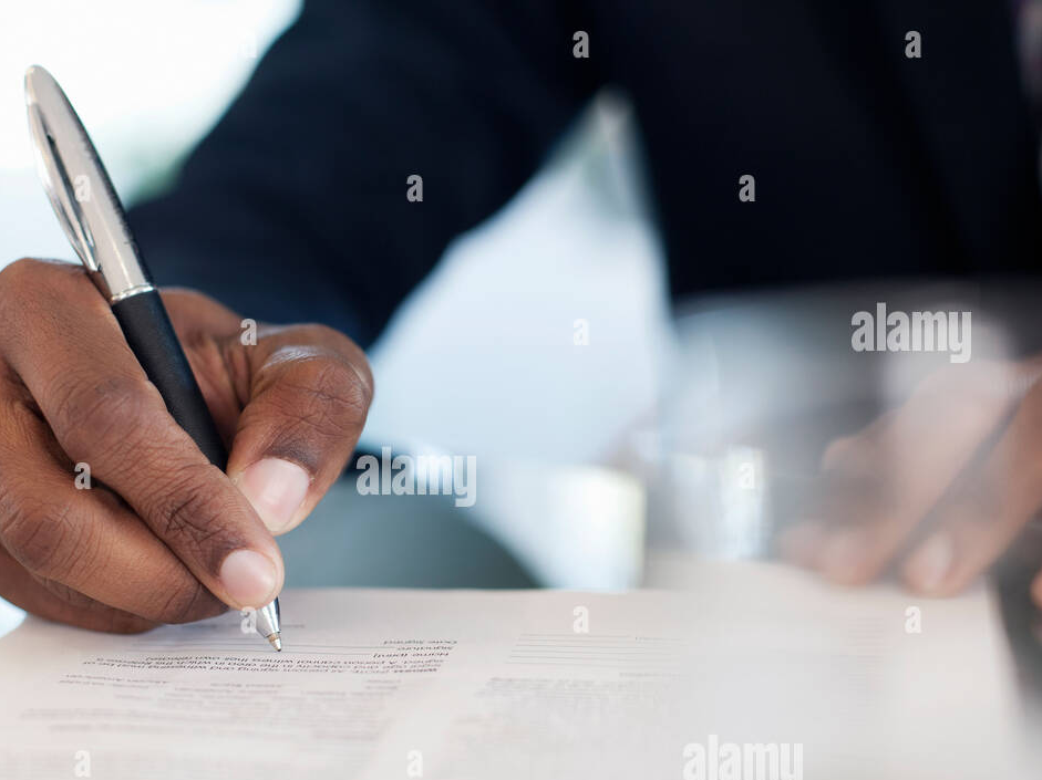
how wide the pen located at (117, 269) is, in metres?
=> Probably around 0.011 metres.
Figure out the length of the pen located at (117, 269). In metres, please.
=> That's around 0.132 metres.
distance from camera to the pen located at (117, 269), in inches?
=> 11.6 inches or so.
